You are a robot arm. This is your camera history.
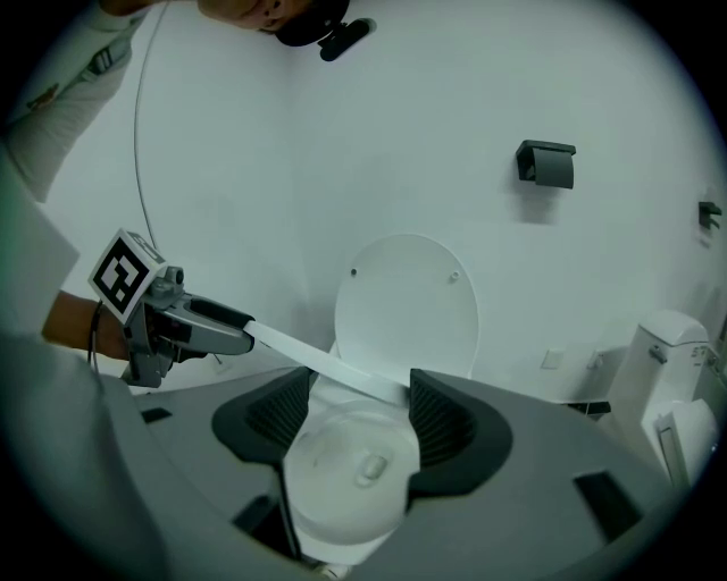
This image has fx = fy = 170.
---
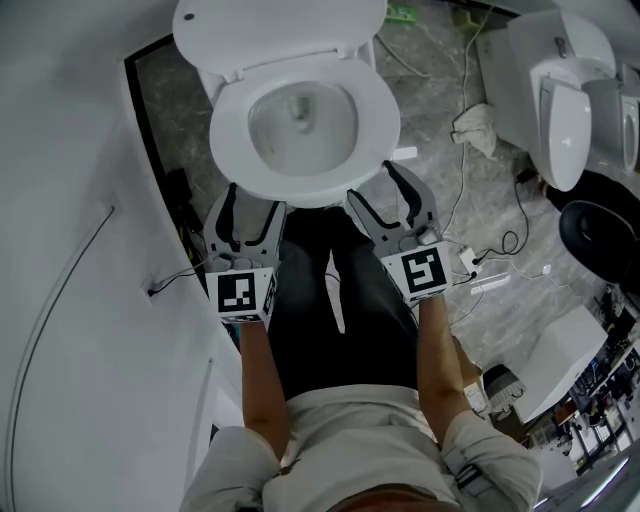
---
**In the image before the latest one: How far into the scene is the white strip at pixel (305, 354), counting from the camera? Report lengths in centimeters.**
~11.1 cm

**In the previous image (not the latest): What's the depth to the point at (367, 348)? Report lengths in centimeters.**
~45.3 cm

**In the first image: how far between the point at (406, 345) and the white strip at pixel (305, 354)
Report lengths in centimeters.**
~33.7 cm

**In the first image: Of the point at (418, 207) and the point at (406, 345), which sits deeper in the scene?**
the point at (418, 207)

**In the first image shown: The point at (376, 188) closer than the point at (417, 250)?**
no

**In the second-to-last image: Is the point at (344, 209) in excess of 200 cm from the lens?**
no

